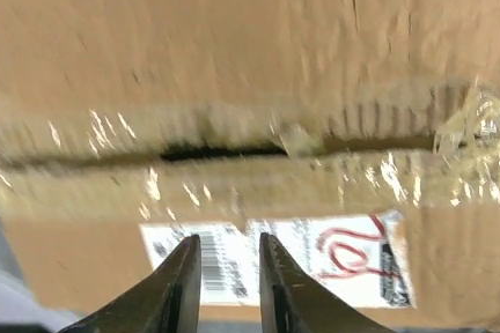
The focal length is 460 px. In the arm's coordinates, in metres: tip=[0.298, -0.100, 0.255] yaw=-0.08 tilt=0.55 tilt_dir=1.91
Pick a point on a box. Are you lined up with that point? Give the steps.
Box: at (233, 74)
Where the gripper would land: (260, 180)
Offset right in the image ≈ -0.013 m
Offset up in the image ≈ 0.044 m
Image right, in the arm's axes = (cos(yaw), sin(yaw)) = (cos(-0.08), sin(-0.08)) = (0.997, -0.080)
Image up, in the arm's axes = (-sin(yaw), cos(yaw)) = (0.080, 0.997)
Move = offset right · image right + offset up · image up = -0.013 · (0.997, -0.080) + 0.044 · (0.080, 0.997) = (-0.009, 0.045) m
Goal = tip + move = (0.298, -0.100) + (-0.009, 0.045) = (0.289, -0.055) m
Length of the move = √((-0.009)² + 0.045²) = 0.046 m
Lined up (within 0.02 m)? 0.046 ≥ 0.02, so no
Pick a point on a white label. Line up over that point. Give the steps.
White label: at (354, 256)
Where the gripper would land: (260, 180)
Offset right in the image ≈ 0.044 m
Offset up in the image ≈ -0.035 m
Image right, in the arm's axes = (cos(yaw), sin(yaw)) = (cos(-0.08), sin(-0.08)) = (0.997, -0.080)
Image up, in the arm's axes = (-sin(yaw), cos(yaw)) = (0.080, 0.997)
Move = offset right · image right + offset up · image up = 0.044 · (0.997, -0.080) + (-0.035) · (0.080, 0.997) = (0.041, -0.038) m
Goal = tip + move = (0.298, -0.100) + (0.041, -0.038) = (0.339, -0.138) m
Length of the move = √(0.041² + (-0.038)²) = 0.056 m
Lined up to begin with (within 0.02 m)? 0.056 ≥ 0.02, so no
